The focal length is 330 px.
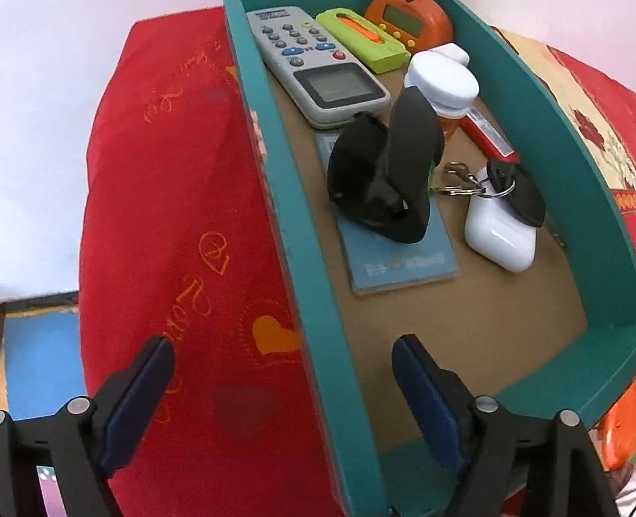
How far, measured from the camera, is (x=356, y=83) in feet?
0.552

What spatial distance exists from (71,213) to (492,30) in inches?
24.01

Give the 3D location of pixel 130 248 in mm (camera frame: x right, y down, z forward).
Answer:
(-87, -4, 132)

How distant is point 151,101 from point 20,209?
0.430m

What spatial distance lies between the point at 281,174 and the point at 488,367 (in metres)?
0.128

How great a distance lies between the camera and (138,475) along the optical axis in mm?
98

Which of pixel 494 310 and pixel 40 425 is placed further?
pixel 494 310

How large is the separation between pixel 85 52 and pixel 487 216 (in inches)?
14.05

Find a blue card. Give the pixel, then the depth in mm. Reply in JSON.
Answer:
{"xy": [401, 261], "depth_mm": 144}

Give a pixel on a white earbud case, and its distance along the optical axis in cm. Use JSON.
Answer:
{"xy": [498, 235], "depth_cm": 13.8}

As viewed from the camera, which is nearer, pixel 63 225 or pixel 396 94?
pixel 396 94

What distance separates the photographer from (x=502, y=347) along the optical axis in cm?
13.9

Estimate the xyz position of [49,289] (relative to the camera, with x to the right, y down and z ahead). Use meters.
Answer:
(-0.736, 0.092, 0.665)

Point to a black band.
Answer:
(385,171)

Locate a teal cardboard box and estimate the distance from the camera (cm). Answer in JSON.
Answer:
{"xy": [279, 192], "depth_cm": 9.3}

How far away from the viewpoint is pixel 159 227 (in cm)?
13.8

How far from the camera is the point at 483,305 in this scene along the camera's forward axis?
145 mm

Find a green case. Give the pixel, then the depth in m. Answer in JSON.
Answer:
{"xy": [364, 34], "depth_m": 0.189}

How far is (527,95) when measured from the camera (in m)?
0.161

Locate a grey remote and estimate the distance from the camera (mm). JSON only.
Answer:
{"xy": [316, 66], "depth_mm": 169}

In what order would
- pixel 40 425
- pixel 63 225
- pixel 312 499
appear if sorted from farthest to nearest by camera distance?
pixel 63 225 → pixel 312 499 → pixel 40 425

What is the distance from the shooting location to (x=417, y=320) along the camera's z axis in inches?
5.42

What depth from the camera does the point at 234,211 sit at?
14.4 cm
